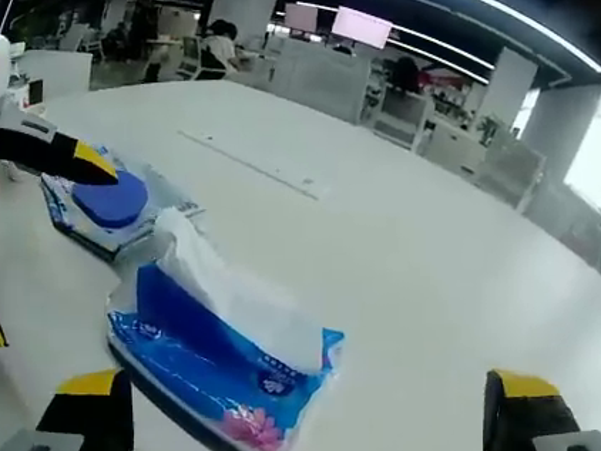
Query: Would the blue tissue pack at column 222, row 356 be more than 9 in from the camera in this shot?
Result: No
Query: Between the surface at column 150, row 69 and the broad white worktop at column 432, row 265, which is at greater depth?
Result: The surface at column 150, row 69
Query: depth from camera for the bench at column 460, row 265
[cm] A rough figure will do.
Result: 39 cm
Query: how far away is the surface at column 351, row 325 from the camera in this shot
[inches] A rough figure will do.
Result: 10 in
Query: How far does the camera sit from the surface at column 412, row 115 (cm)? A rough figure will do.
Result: 260 cm
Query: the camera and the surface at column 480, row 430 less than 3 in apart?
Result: No
